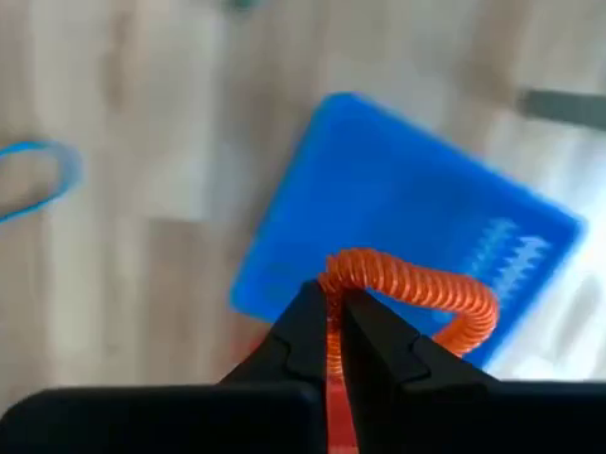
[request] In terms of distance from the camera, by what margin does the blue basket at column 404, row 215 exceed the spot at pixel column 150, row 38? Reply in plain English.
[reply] Approximately 0.048 m.
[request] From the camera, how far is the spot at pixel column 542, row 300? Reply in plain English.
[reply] I'd estimate 0.297 m.
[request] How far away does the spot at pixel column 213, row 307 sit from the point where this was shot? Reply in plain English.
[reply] 0.264 m from the camera.
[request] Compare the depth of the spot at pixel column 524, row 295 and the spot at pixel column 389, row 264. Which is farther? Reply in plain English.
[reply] The spot at pixel column 524, row 295, it's more distant.
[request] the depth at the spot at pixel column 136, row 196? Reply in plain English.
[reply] Maybe 0.234 m.
